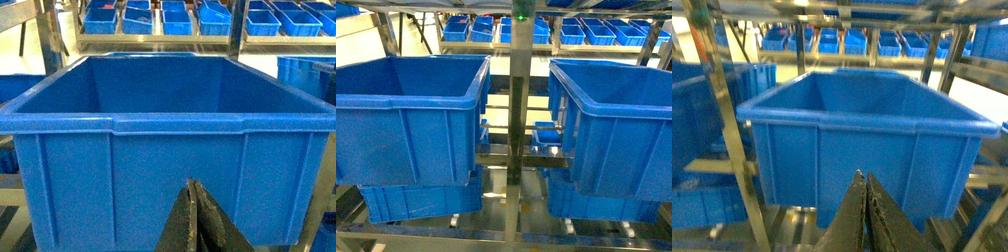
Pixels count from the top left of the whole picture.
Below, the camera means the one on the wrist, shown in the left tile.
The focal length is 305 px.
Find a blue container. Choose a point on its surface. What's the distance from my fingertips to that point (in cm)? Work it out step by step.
Where the fingertips would meet: pixel (191, 199), depth ≈ 10.0 cm
Blue container: pixel (166, 122), depth ≈ 27.9 cm
Forward = object depth − fingertip depth = 27.9 − 10.0 = 17.9 cm
Right of the fingertips ≈ -0.7 cm
Down from the fingertips ≈ -3.0 cm
Total distance = √(forward² + right² + down²) = √(17.9² + (-0.7)² + (-3.0)²) = 18.2 cm
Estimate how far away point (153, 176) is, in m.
0.31
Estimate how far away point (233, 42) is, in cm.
107.2
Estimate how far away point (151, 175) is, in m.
0.31
